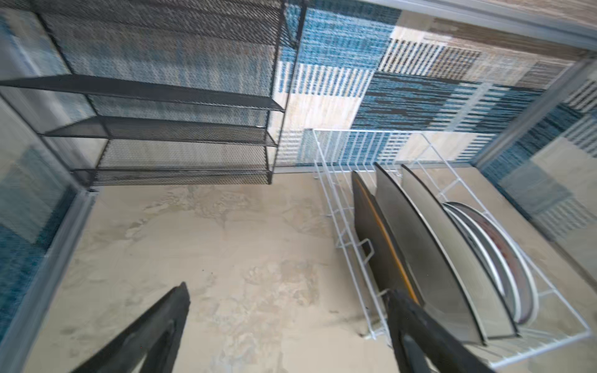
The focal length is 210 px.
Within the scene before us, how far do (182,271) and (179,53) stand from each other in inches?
14.13

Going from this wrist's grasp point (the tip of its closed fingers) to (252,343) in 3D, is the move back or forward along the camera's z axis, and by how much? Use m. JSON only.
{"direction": "forward", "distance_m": 0.230}

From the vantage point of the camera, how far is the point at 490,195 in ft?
2.141

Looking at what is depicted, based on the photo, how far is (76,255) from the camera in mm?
361

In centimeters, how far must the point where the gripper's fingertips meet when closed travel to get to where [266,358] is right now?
30.2

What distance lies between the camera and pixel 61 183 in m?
0.434

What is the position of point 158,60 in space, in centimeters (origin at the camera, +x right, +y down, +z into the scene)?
(-22.4, -19.6, 36.5)

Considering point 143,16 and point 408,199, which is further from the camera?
point 143,16

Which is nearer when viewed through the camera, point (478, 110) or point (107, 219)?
point (107, 219)

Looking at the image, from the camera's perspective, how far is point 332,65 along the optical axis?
0.431m

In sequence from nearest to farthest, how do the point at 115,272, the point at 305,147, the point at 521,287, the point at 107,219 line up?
the point at 521,287 < the point at 115,272 < the point at 107,219 < the point at 305,147

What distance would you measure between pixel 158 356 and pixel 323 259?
38.8cm

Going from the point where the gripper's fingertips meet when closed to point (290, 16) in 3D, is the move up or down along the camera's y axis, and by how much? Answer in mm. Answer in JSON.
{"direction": "up", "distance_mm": 313}

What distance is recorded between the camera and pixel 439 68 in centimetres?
48.2

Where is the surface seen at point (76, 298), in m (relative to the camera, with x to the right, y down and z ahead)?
(-0.327, 0.173, 0.325)

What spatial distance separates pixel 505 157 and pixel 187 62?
98.3 cm

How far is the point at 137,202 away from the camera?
1.446 feet

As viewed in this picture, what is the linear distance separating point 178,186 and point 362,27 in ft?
1.613

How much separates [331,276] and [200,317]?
24.0 cm

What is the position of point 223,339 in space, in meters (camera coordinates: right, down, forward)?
(-0.097, 0.230, 0.322)

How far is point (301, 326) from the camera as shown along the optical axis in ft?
1.149

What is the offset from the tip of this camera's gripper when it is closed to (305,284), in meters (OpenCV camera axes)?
(0.036, 0.133, 0.298)

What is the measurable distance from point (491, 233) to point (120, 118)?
2.110 ft

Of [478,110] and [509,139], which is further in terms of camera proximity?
[509,139]

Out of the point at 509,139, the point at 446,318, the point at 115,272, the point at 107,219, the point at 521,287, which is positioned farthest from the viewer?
the point at 509,139

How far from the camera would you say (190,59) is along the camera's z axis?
1.225 feet

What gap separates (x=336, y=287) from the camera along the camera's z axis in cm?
40.0
